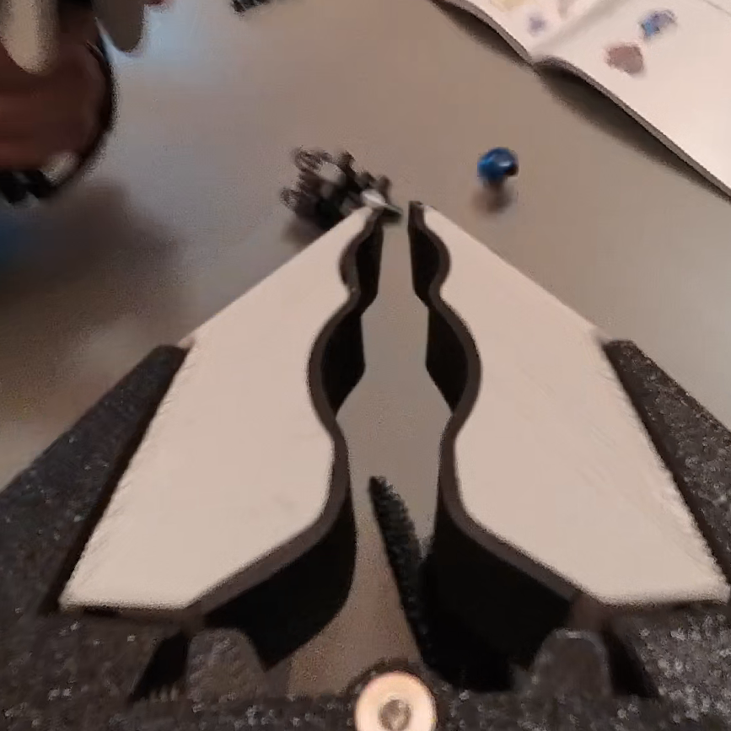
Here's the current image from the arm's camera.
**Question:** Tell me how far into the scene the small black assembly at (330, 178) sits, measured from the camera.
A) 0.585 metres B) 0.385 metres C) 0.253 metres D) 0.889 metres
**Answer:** C

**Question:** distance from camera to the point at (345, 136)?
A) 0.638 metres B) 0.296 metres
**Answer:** B

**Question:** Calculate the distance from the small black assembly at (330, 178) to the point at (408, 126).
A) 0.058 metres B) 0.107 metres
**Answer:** A

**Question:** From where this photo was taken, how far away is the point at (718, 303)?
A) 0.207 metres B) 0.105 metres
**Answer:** A

